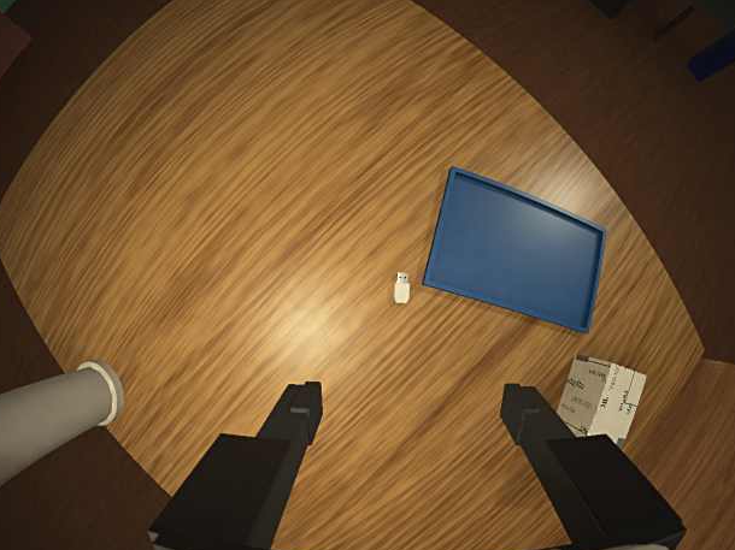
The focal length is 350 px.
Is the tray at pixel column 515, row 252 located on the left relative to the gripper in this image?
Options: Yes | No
No
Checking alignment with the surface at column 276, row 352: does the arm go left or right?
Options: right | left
left
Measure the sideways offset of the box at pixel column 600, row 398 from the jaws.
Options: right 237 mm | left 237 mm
right 237 mm
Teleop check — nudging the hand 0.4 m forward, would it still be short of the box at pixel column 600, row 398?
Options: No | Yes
No
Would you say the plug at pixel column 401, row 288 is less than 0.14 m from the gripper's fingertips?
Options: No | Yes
No
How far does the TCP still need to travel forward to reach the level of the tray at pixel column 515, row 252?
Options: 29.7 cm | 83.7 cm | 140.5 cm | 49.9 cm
29.7 cm
